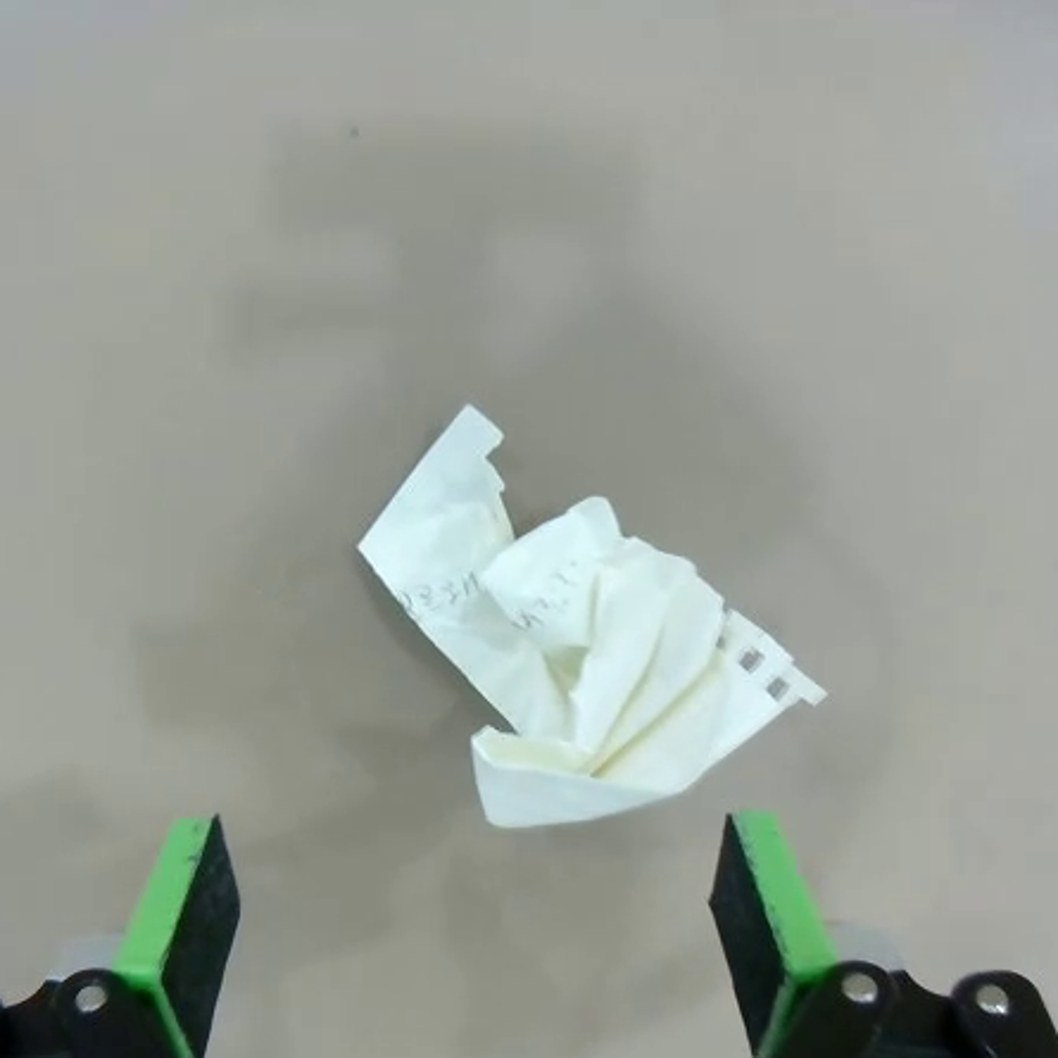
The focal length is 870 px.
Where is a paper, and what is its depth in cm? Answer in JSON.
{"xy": [616, 664], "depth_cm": 18.2}
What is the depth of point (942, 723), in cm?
21.1
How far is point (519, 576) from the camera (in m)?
0.18
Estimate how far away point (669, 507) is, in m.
0.19
